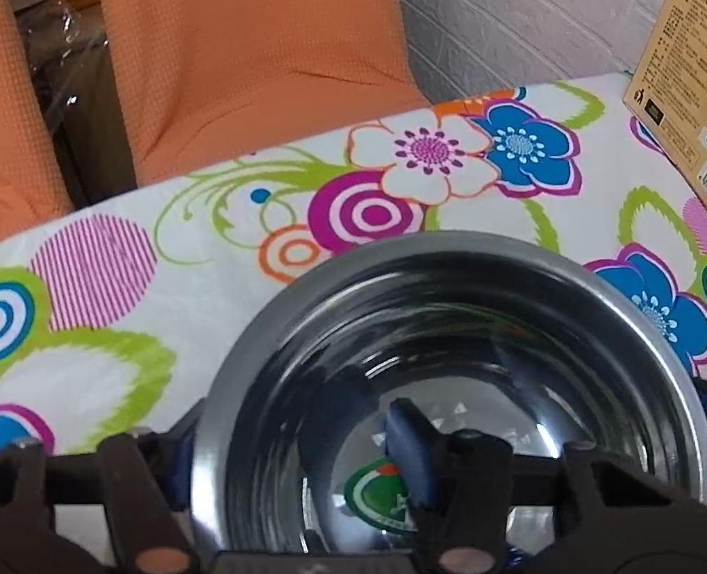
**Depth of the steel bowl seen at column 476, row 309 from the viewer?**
15.4 centimeters or so.

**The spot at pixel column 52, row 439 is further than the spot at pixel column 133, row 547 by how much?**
Depth difference is 9.0 centimeters.

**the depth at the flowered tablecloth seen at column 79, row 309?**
Depth: 17.8 centimeters.

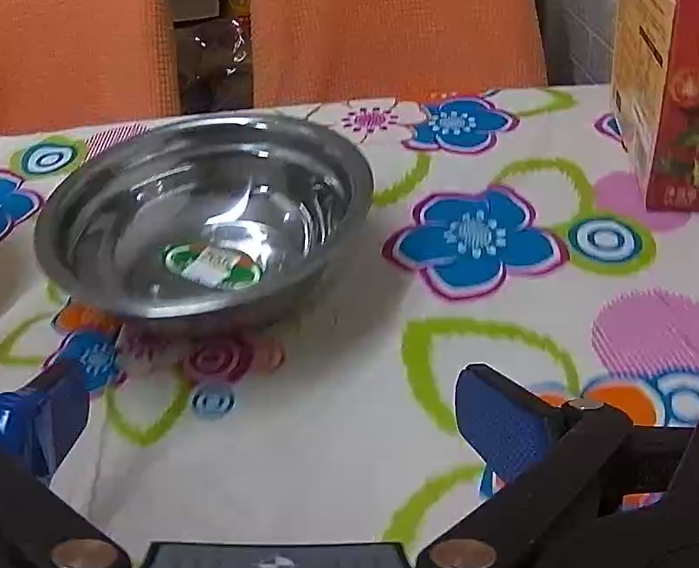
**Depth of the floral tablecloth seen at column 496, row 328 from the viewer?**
25.8 centimeters or so.

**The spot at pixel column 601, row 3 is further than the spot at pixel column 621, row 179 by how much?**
Depth difference is 50.4 centimeters.

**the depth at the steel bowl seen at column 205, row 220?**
Depth: 30.5 centimeters.

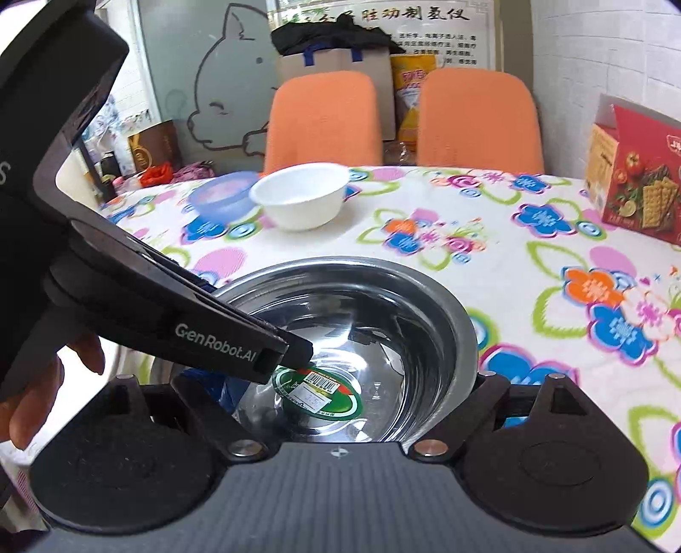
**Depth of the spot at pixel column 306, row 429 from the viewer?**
12.7 centimeters or so.

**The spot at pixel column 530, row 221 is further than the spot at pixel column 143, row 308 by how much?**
Depth difference is 25.2 centimeters.

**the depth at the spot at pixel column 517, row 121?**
Depth: 71.7 centimeters.

